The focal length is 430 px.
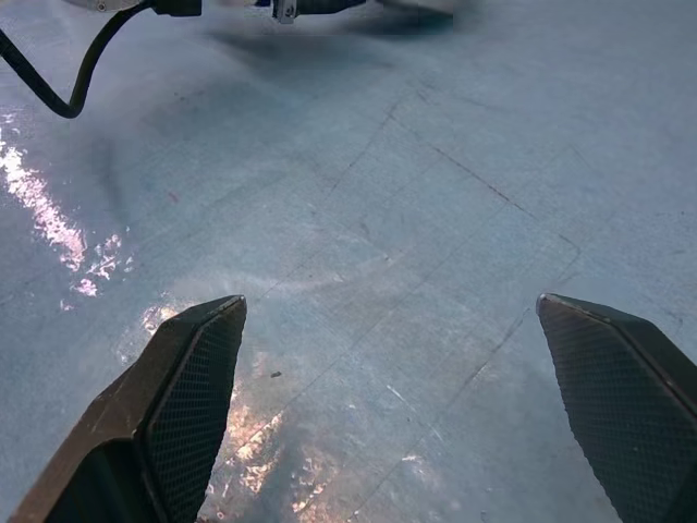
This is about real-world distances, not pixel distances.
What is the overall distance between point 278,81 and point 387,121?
77 mm

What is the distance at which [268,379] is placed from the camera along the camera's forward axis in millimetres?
129

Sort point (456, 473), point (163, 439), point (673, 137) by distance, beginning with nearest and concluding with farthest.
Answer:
point (163, 439) → point (456, 473) → point (673, 137)

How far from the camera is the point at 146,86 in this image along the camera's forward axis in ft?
0.846

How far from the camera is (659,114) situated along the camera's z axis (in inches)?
8.32

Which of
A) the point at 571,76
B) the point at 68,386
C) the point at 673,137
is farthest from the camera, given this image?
the point at 571,76

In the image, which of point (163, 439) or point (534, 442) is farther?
point (534, 442)

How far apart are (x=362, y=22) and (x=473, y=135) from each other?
153mm

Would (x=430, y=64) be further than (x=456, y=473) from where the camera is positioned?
Yes

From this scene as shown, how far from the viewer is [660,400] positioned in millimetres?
64

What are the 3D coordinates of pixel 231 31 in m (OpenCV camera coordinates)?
(-0.079, -0.164, 0.305)

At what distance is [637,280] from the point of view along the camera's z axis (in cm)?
14.5

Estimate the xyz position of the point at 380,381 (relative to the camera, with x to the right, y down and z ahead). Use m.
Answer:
(0.011, 0.035, 0.127)

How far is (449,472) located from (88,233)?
0.526ft

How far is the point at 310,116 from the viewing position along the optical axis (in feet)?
0.745

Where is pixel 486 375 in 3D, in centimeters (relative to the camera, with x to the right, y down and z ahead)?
(4.2, 3.3, 12.6)

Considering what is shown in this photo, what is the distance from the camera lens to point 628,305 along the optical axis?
139mm

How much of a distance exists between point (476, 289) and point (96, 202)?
0.534 ft

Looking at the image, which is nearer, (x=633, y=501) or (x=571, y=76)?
(x=633, y=501)

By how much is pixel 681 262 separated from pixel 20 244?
0.249m

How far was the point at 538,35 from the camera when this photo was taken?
27.9 cm

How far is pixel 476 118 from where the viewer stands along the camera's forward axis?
218 mm

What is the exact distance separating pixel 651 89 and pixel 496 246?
15.3 centimetres
